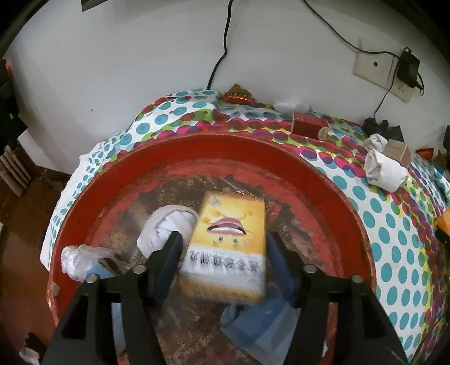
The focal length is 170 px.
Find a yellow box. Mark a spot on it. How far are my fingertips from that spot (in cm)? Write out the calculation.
Where the fingertips would meet: at (224, 235), depth ≈ 13.1 cm
Yellow box: at (224, 264), depth ≈ 9.9 cm
Ahead = object depth − fingertip depth = 9.9 − 13.1 = -3.2 cm
Right of the fingertips ≈ 0.0 cm
Down from the fingertips ≈ 1.0 cm
Total distance = √(ahead² + right² + down²) = √((-3.2)² + 0.0² + 1.0²) = 3.4 cm
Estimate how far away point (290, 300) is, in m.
0.065
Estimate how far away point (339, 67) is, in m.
0.209
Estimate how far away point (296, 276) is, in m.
0.070
